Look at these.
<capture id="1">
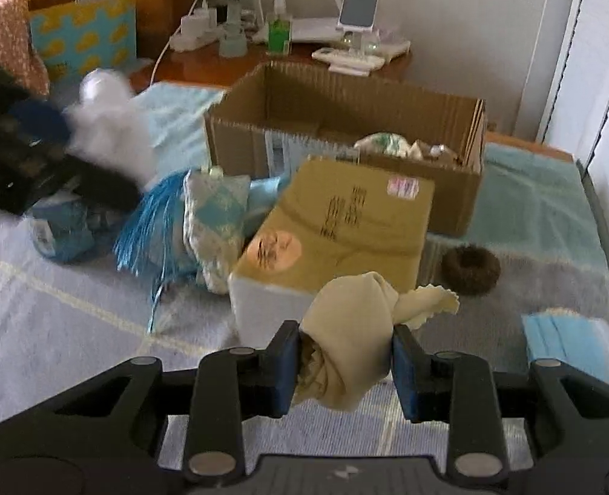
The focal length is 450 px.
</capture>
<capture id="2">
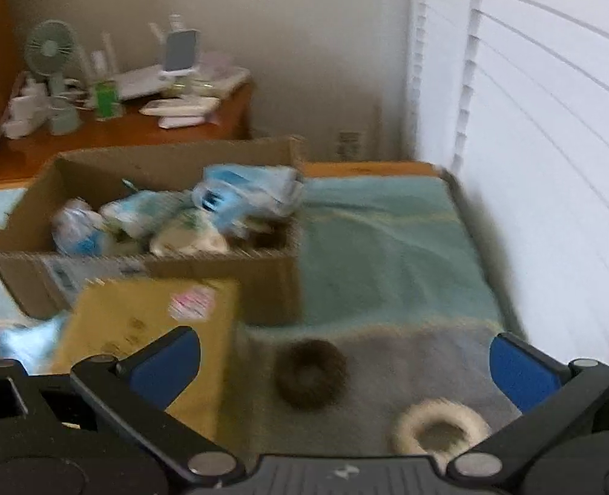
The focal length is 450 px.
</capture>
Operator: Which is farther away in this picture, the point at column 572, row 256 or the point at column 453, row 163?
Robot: It's the point at column 453, row 163.
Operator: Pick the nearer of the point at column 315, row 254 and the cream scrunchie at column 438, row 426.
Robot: The cream scrunchie at column 438, row 426 is closer to the camera.
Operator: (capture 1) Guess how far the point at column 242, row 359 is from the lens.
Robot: Maybe 10.5 centimeters.
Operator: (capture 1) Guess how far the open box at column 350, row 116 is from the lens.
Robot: Estimated at 44.9 centimeters.
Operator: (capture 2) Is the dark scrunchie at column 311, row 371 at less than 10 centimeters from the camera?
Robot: No.
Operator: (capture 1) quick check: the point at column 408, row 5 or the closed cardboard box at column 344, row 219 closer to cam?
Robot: The closed cardboard box at column 344, row 219.
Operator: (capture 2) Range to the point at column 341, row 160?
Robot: About 103.4 centimeters.
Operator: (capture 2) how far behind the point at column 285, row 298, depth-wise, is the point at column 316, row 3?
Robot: That's about 54.8 centimeters.
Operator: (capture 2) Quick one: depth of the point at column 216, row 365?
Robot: Approximately 20.1 centimeters.
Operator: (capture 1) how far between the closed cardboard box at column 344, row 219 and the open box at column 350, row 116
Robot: Straight line: 22.0 centimeters.
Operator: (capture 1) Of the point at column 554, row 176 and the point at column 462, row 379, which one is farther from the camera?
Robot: The point at column 554, row 176.
